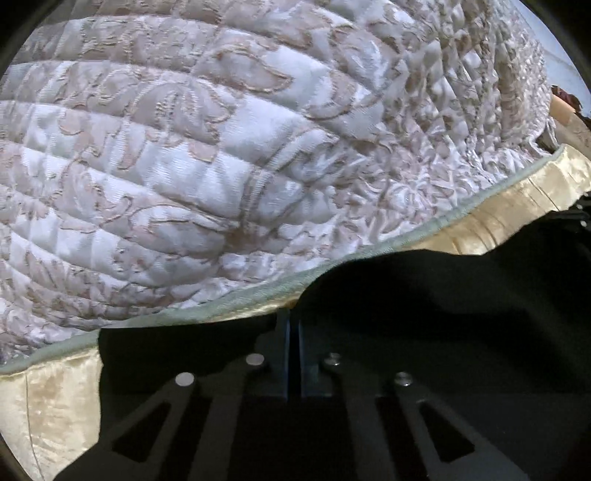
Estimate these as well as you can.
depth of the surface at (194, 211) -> Its depth is about 12.1 centimeters.
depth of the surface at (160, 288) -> Its depth is about 14.0 centimeters.
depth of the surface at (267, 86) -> Its depth is about 9.4 centimeters.
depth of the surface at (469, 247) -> Its depth is about 12.7 centimeters.
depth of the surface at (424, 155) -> Its depth is about 19.4 centimeters.
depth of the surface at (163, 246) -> Its depth is about 12.6 centimeters.
